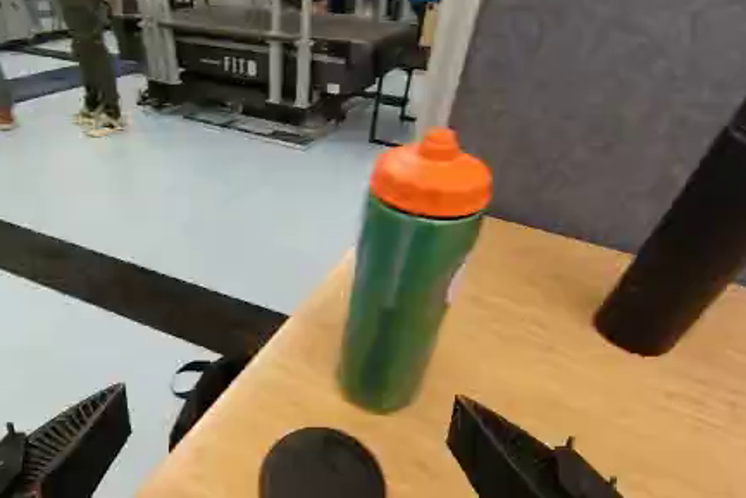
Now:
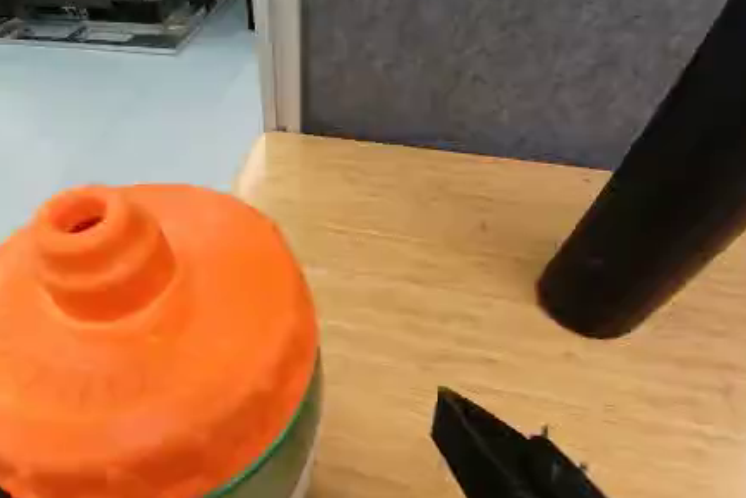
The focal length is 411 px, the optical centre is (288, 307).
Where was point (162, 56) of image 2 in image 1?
[294, 149]
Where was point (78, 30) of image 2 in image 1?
[232, 120]
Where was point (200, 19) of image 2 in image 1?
[330, 128]
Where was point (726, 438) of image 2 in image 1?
[726, 430]
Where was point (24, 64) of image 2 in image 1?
[185, 136]
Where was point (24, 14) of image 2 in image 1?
[195, 102]
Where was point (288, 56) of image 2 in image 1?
hidden
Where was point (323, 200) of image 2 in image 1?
hidden
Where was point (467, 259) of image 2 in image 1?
[543, 293]
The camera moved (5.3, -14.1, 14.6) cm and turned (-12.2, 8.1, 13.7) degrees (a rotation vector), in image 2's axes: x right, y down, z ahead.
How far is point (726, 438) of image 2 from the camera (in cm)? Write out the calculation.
Match in image 1: (726, 430)
Lens distortion: too large to triangulate
Depth by eye: about 24.9 cm
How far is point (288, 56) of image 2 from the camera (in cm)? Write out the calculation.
Match in image 1: hidden, so can't triangulate
Depth by eye: about 41.4 cm
